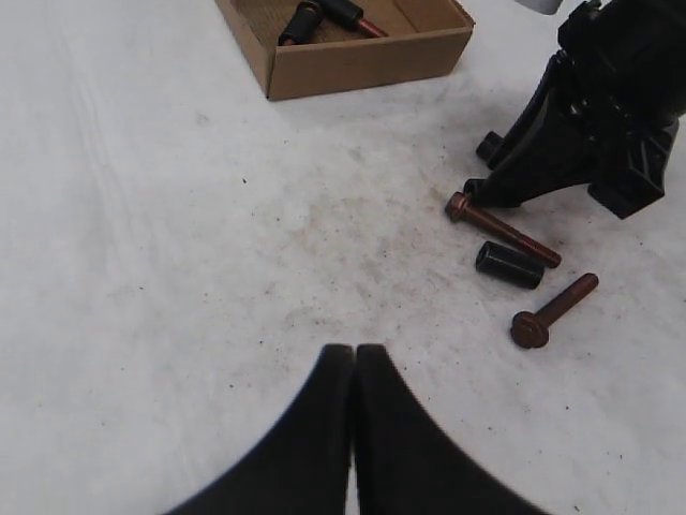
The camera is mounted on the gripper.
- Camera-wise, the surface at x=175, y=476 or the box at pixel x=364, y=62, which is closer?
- The surface at x=175, y=476.
